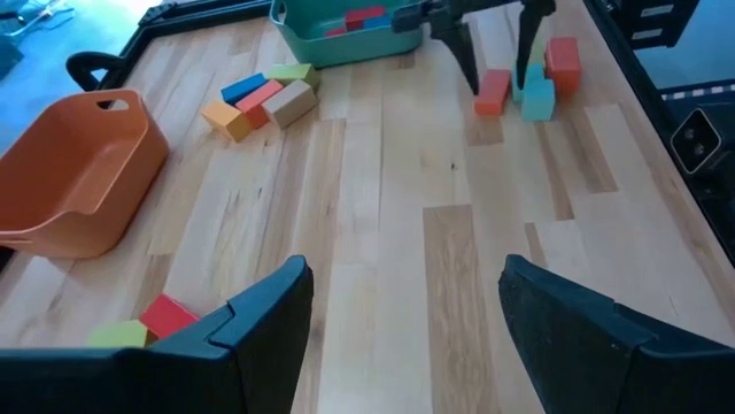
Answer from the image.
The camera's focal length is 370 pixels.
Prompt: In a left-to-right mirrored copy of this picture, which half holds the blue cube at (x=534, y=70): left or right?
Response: left

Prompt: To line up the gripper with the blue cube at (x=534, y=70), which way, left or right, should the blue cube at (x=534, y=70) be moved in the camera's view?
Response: left

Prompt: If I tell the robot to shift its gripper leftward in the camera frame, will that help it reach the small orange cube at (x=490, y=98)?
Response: no

